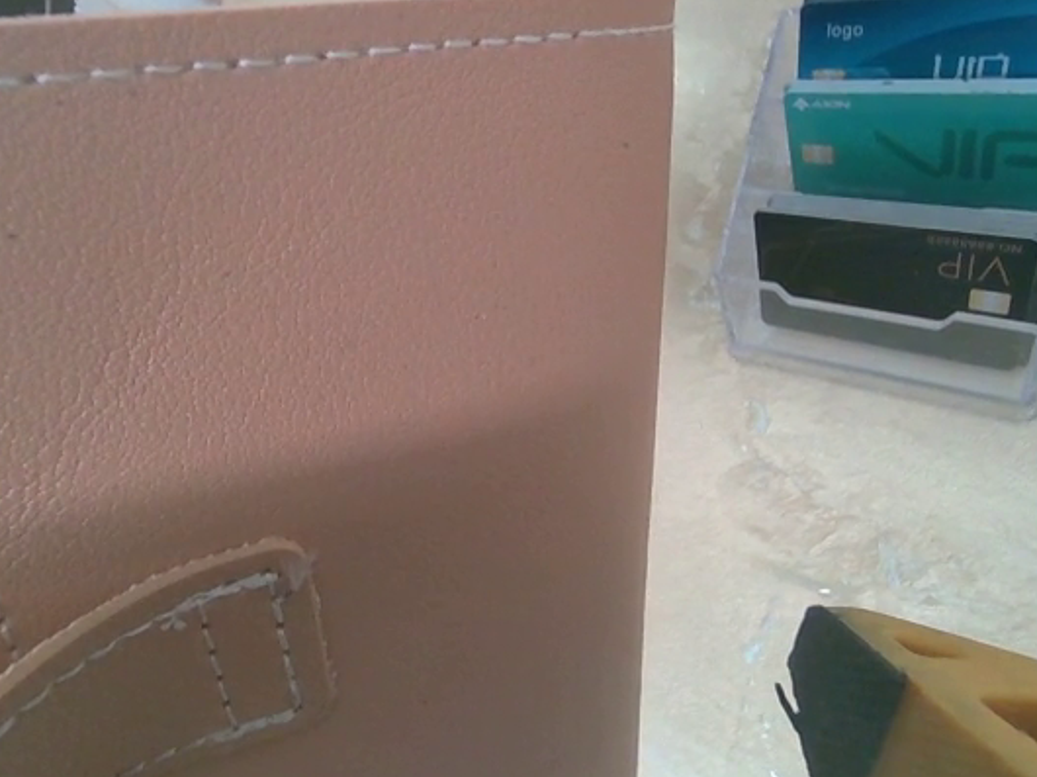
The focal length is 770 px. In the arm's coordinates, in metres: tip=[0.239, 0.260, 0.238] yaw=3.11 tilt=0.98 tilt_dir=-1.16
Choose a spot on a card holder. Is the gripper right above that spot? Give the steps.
Card holder: at (916, 300)
Where the gripper would land: (472, 643)
Error right in the image ≈ 0.053 m
Error up in the image ≈ 0.114 m
Image right, in the arm's axes = (cos(yaw), sin(yaw)) = (cos(3.11), sin(3.11)) = (-1.000, 0.032)
Image up, in the arm's axes = (-sin(yaw), cos(yaw)) = (-0.032, -1.000)
Move = error right · image right + error up · image up = 0.053 · (-1.000, 0.032) + 0.114 · (-0.032, -1.000) = (-0.057, -0.112) m
Target = tip + move = (0.239, 0.260) + (-0.057, -0.112) = (0.182, 0.148) m
Length of the move = √((-0.057)² + (-0.112)²) = 0.126 m
Lined up (within 0.02 m)? 0.126 ≥ 0.02, so no
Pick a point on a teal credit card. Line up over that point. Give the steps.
Teal credit card: at (955, 143)
Where the gripper would land: (472, 643)
Error right in the image ≈ 0.074 m
Error up in the image ≈ 0.154 m
Image right, in the arm's axes = (cos(yaw), sin(yaw)) = (cos(3.11), sin(3.11)) = (-1.000, 0.032)
Image up, in the arm's axes = (-sin(yaw), cos(yaw)) = (-0.032, -1.000)
Move = error right · image right + error up · image up = 0.074 · (-1.000, 0.032) + 0.154 · (-0.032, -1.000) = (-0.079, -0.152) m
Target = tip + move = (0.239, 0.260) + (-0.079, -0.152) = (0.160, 0.108) m
Length of the move = √((-0.079)² + (-0.152)²) = 0.171 m
Lined up before the move (within 0.02 m)? 0.171 ≥ 0.02, so no
